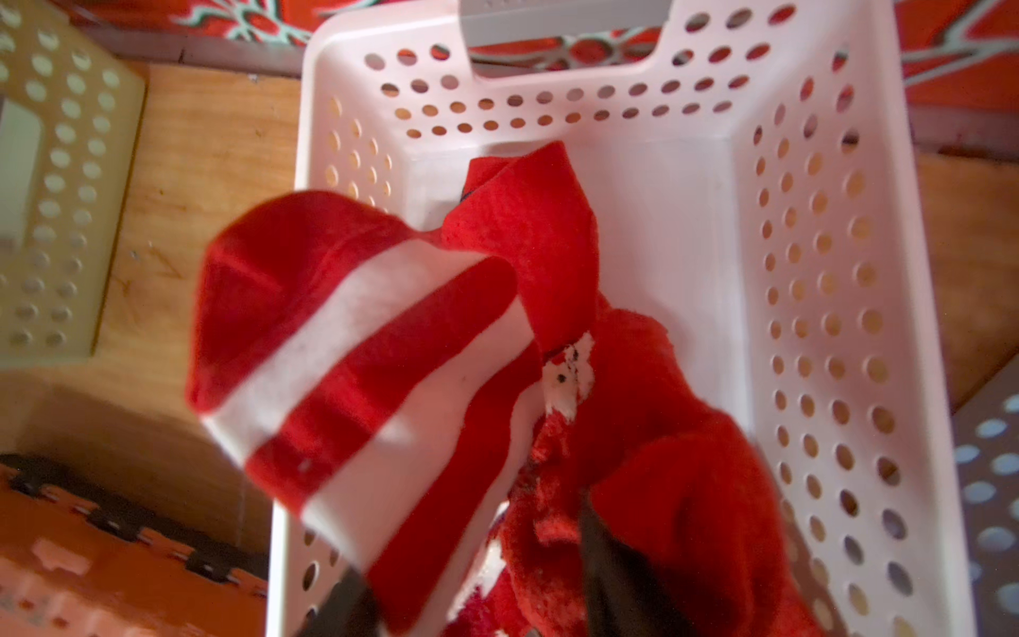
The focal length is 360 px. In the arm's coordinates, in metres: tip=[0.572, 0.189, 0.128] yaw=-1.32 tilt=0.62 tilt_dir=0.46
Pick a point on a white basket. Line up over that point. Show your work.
White basket: pixel (769, 255)
Going straight down, the gripper lands at: (528, 436)
Error right in the picture ≈ 0.117 m
Error up in the picture ≈ 0.085 m
Picture right, in the arm's axes = (cos(yaw), sin(yaw)) = (cos(-1.32), sin(-1.32)) = (0.248, -0.969)
Picture up, in the arm's axes = (-sin(yaw), cos(yaw)) = (0.969, 0.248)
Move = error right × picture right + error up × picture up = 0.117 × (0.248, -0.969) + 0.085 × (0.969, 0.248) = (0.111, -0.092) m
Goal = tip + move = (0.572, 0.189) + (0.111, -0.092) = (0.683, 0.097) m
Length of the move = √(0.111² + (-0.092)²) = 0.144 m
Lined up to begin with (within 0.02 m)? 0.144 ≥ 0.02, so no
